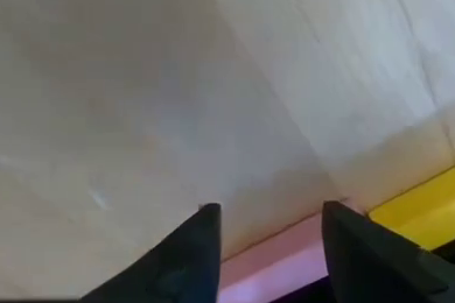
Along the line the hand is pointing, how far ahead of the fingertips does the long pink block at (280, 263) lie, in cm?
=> 4.6 cm.
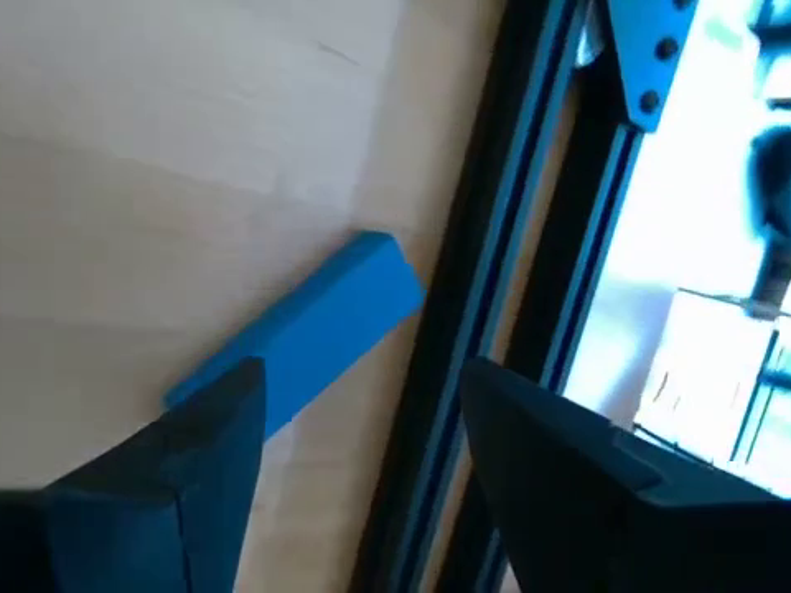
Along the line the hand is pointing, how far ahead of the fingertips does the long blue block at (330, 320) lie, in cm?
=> 7.4 cm.
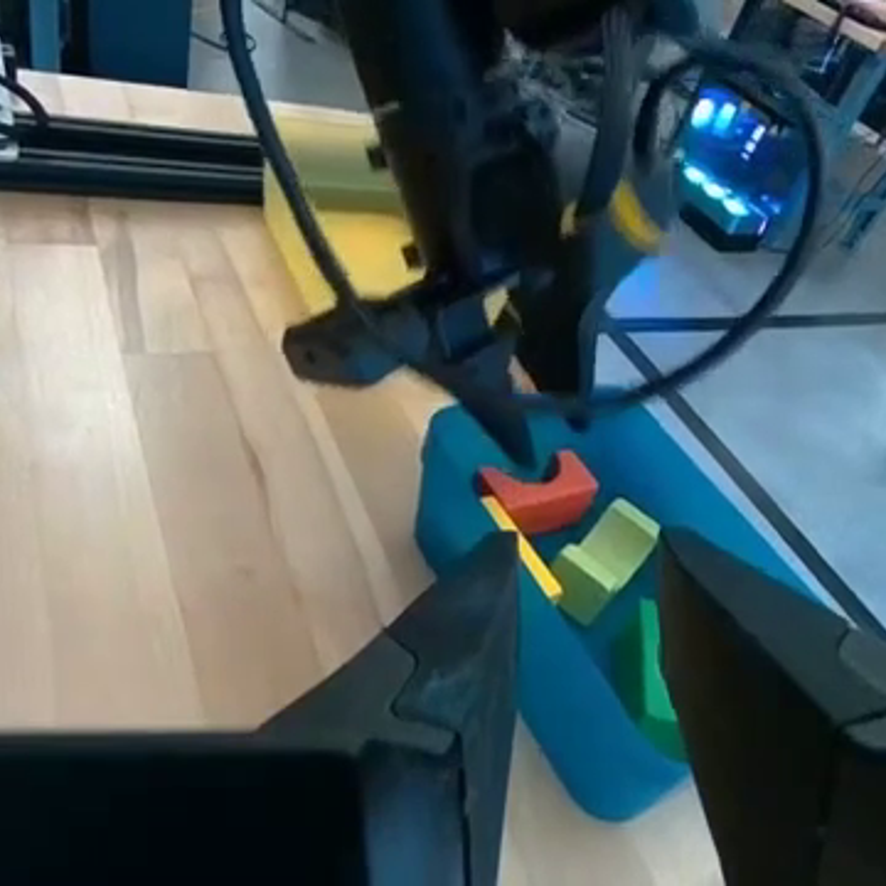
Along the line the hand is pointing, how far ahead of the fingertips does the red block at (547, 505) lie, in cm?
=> 26.6 cm.
